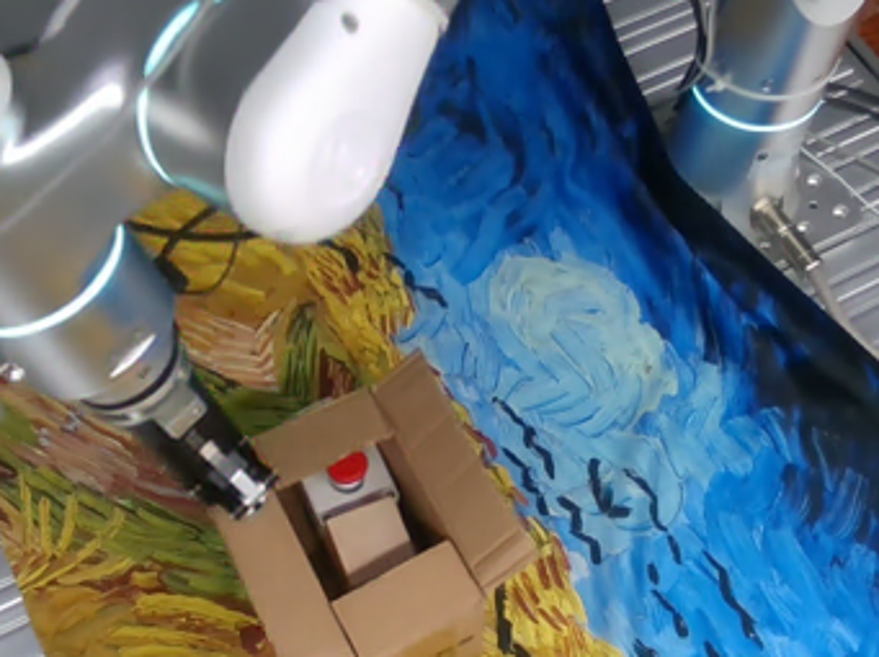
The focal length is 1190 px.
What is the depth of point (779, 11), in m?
0.961
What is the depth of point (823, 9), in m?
0.950
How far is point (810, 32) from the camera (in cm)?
97.4
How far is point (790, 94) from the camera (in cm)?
103.9
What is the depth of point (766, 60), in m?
1.007
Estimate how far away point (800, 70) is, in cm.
101.5
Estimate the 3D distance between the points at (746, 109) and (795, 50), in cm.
7.9
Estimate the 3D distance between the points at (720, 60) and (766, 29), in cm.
6.3
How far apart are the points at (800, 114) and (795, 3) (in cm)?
14.6
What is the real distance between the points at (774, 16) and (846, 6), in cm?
5.8
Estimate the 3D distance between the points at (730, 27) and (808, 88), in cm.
9.4
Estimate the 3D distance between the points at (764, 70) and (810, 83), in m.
0.050
